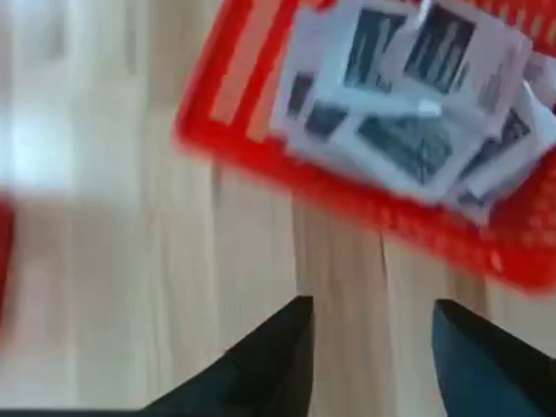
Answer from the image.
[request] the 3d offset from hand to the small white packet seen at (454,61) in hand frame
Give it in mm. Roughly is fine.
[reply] right 37 millimetres; up 62 millimetres; forward 108 millimetres
